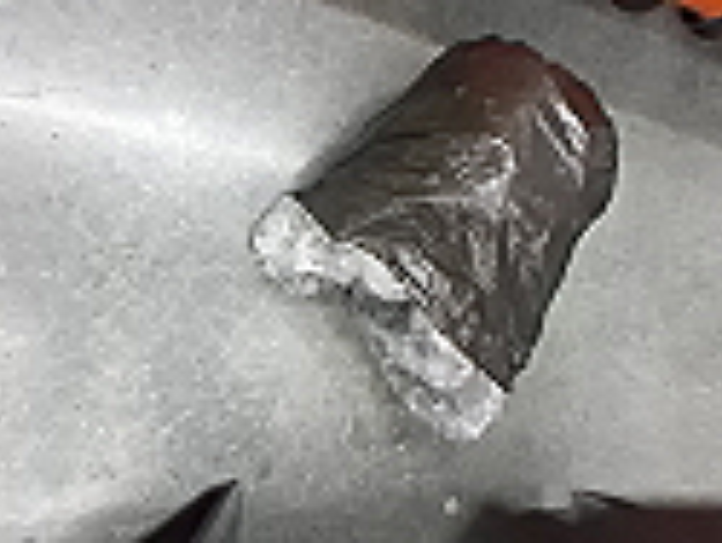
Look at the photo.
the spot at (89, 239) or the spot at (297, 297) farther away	The spot at (297, 297)
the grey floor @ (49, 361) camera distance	49.4 centimetres
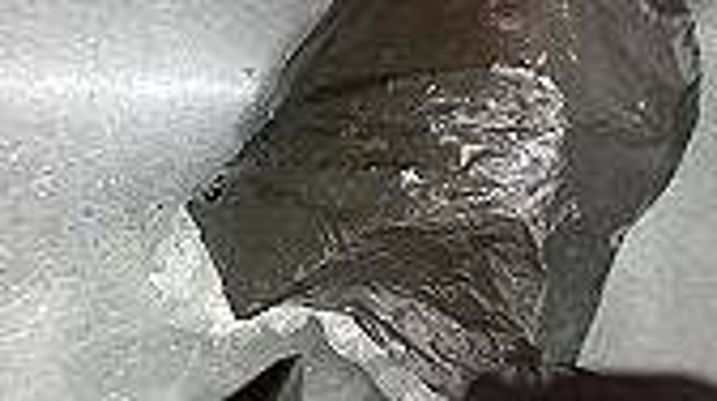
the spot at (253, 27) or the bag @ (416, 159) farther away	The spot at (253, 27)
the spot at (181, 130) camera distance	31.0 centimetres
